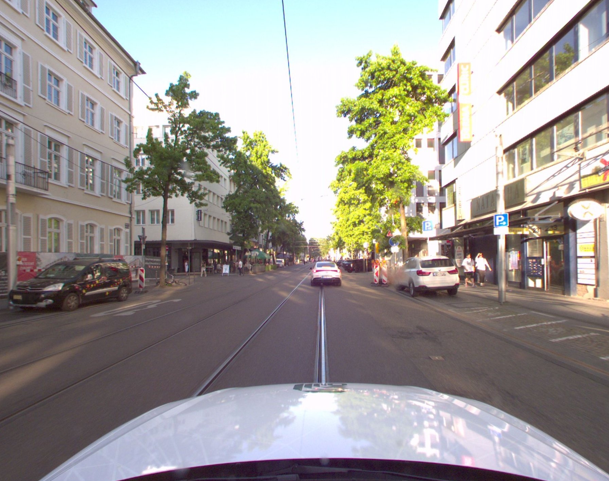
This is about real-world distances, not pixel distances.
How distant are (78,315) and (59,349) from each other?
5092 mm

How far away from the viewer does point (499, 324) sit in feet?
25.0

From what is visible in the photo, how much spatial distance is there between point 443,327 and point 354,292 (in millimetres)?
8241

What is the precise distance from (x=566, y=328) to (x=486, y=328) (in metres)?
1.66

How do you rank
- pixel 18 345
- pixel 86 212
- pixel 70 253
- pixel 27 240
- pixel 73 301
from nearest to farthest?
pixel 18 345, pixel 73 301, pixel 27 240, pixel 70 253, pixel 86 212

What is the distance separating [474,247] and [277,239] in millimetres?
52618

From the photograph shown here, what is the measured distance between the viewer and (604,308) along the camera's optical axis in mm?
8895

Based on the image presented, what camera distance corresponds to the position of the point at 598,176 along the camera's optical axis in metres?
10.2

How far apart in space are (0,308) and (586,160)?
20554mm

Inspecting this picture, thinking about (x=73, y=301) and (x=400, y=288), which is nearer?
(x=73, y=301)

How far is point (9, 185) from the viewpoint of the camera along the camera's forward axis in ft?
47.8

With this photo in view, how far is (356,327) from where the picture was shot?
287 inches

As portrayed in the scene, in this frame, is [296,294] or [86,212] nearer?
[296,294]

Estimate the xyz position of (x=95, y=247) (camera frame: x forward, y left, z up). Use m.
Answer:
(21.08, 13.00, -0.50)

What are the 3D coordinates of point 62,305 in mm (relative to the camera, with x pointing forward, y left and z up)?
(11228, 8079, -2187)

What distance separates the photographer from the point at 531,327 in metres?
7.06

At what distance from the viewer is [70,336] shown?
23.3ft

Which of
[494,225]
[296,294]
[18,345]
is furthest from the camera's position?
[296,294]

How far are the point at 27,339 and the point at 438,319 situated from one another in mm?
9433

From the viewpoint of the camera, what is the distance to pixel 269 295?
46.7 ft

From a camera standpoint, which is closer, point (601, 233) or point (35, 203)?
point (601, 233)

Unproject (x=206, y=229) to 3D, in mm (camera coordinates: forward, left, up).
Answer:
(40507, 11758, 1251)

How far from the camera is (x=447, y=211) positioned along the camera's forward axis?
23.0 metres
